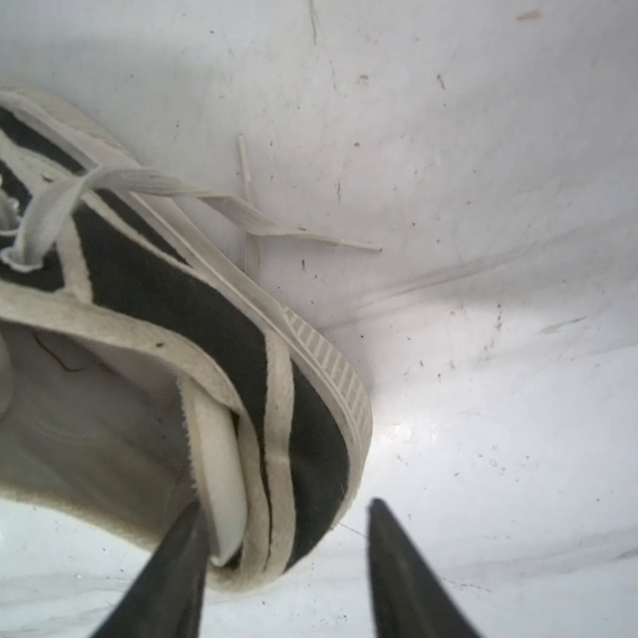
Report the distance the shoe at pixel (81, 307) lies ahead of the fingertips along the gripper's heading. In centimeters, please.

1.0

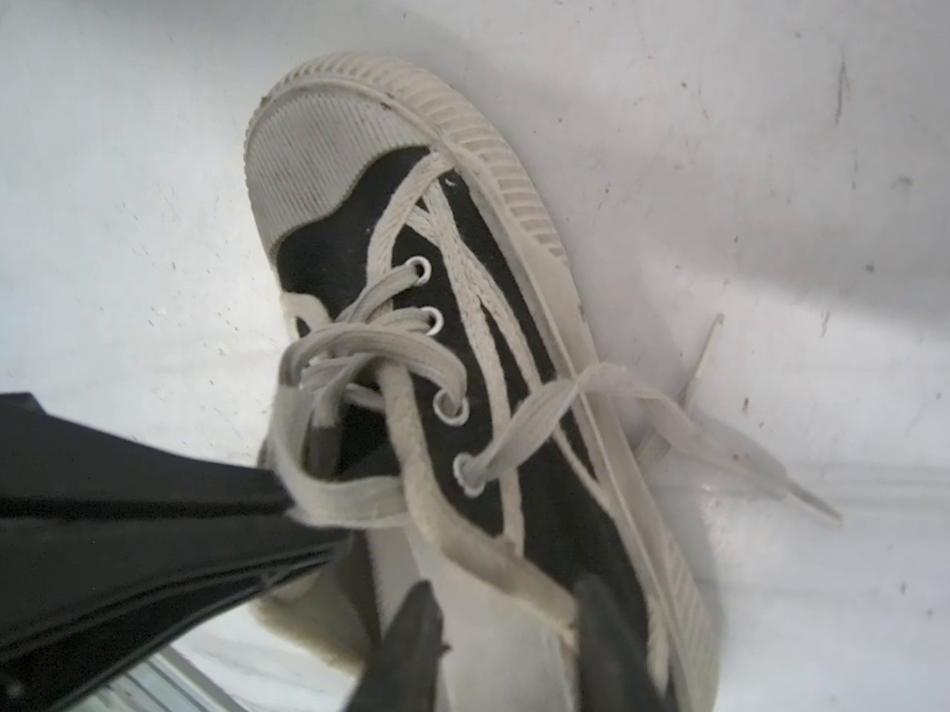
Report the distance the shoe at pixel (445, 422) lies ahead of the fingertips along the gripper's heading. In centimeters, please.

3.3

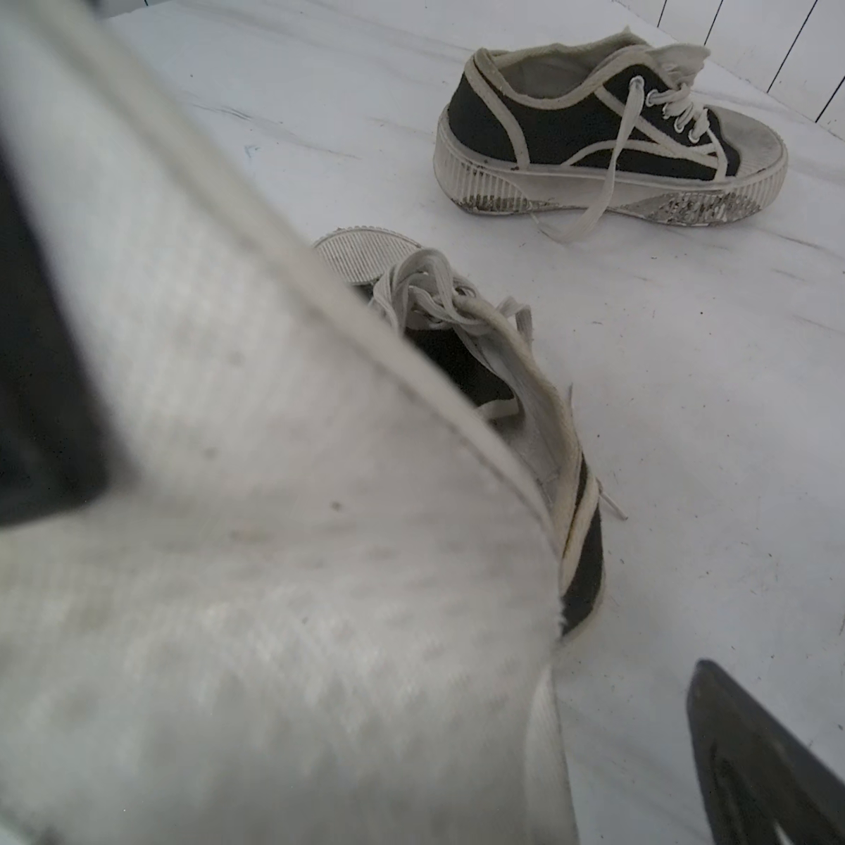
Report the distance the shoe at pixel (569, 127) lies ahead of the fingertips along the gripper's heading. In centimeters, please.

26.9

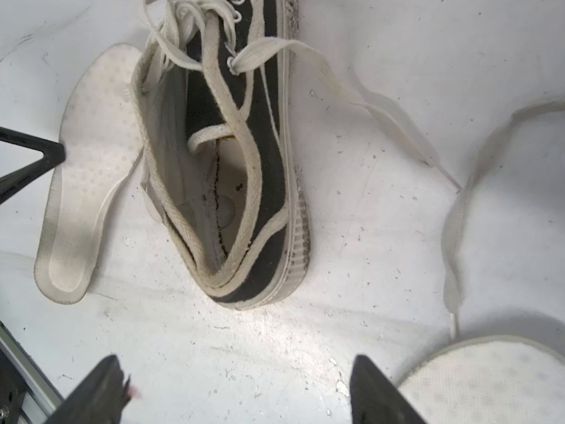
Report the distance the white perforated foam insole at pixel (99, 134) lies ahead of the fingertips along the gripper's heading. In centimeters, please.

22.7

